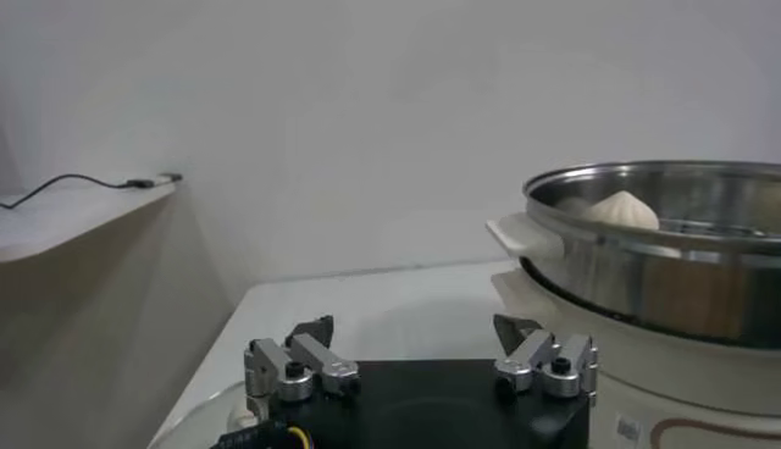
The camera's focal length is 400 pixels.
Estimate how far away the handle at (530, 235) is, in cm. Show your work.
Real size ≈ 5.6 cm
Edge pixels: (492, 235), (557, 235)
Apparent size = 557 - 492 = 65 px
Depth = focal length × real size / apparent size = 400 × 5.6 / 65 = 34.5 cm
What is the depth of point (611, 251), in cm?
28.5
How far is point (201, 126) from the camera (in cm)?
67.4
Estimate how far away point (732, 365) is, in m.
0.263
